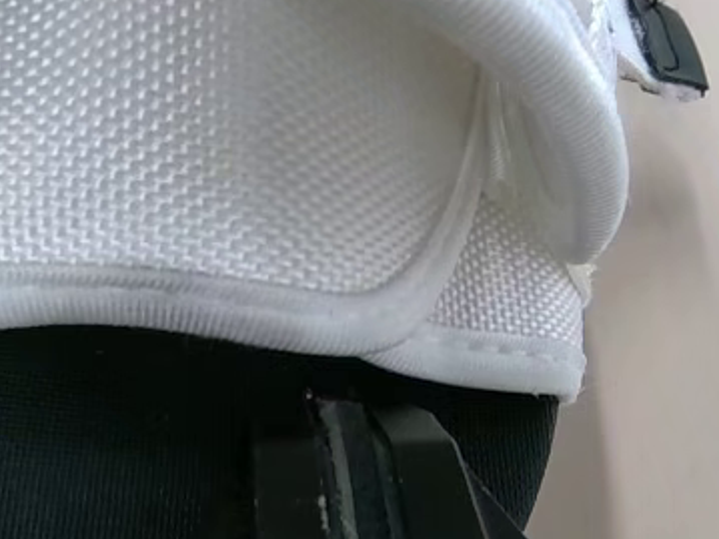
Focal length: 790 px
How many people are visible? None
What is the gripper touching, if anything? Black ribbed fabric, it seems
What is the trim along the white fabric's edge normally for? Covering and protecting raw edges
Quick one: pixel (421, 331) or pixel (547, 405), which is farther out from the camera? Pixel (547, 405) is further.
